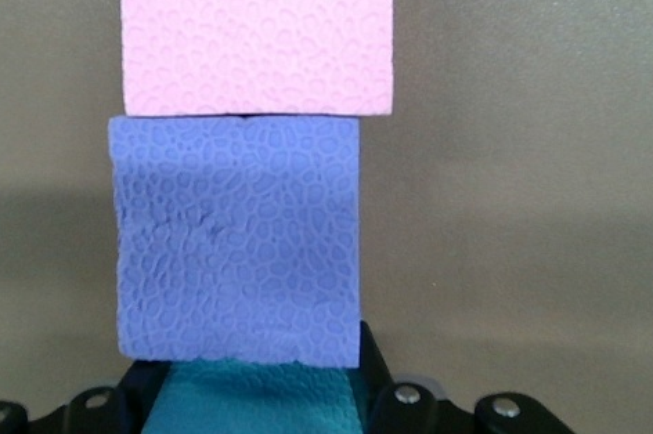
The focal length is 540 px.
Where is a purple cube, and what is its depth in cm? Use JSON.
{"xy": [235, 238], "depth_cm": 12.5}
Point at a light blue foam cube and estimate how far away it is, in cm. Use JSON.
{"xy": [246, 418], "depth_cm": 12.3}
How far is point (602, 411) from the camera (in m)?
0.178
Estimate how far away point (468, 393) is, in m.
0.182
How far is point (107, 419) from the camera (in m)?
0.105
